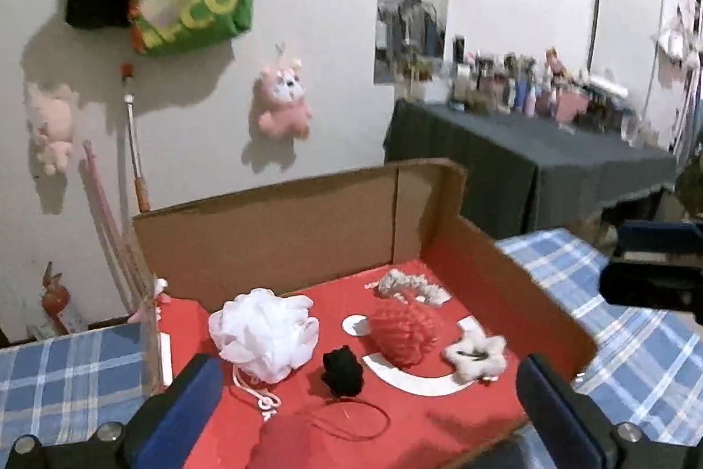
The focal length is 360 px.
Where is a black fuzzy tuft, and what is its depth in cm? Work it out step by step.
Position in the image: (342, 370)
Edges: (323, 382), (361, 365)
Size in pixels = sqrt((361 - 323)^2 + (382 - 365)^2) = 42 px
Real size ≈ 3.6 cm
Distance from the camera = focal length * real size / size in pixels = 360 * 3.6 / 42 = 30.9 cm
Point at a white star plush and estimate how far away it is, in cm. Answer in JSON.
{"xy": [476, 354], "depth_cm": 33.9}
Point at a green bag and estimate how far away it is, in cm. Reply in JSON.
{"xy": [198, 0], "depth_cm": 63.3}
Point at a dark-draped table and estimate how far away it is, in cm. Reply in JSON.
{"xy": [532, 164], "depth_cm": 76.1}
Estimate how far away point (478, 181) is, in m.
0.947
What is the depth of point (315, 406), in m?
0.292
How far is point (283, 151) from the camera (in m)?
1.171
